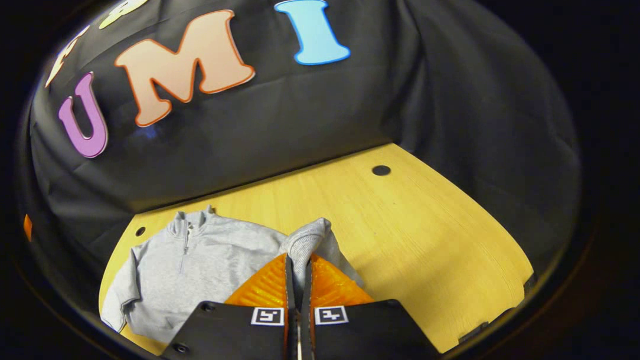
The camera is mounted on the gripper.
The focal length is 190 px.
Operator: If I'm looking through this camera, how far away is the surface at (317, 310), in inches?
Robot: 2.6 in
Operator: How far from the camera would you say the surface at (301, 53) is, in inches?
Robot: 16.1 in
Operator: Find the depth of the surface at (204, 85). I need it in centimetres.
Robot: 37.1 cm
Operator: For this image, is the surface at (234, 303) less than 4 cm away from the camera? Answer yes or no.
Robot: no
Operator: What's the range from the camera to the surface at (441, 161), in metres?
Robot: 0.748 m
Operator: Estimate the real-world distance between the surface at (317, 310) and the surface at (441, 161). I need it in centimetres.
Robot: 90.2 cm
